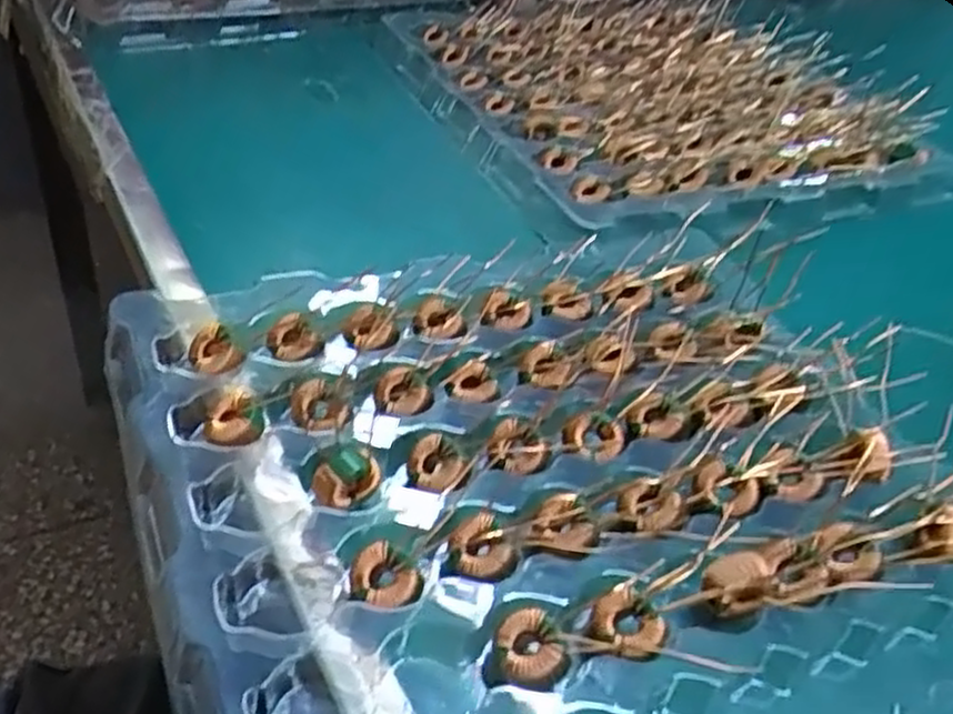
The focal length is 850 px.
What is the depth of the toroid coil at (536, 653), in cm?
25.0
